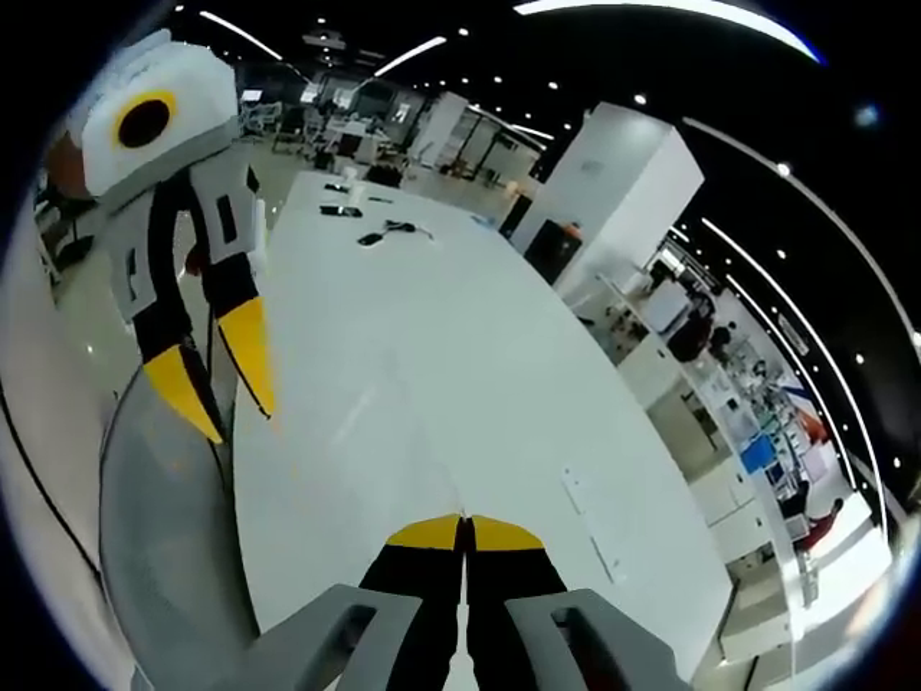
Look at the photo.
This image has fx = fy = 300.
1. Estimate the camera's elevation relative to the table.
409mm.
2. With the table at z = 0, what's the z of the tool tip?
299mm.
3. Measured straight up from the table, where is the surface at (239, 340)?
317mm.
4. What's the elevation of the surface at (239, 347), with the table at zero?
315mm.
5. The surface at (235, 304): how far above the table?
325mm.
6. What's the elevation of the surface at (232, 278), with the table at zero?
333mm.
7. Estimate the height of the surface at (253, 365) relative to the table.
310mm.
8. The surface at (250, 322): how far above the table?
321mm.
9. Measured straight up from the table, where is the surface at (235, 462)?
0mm.
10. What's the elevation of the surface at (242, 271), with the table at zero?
335mm.
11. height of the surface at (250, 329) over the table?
319mm.
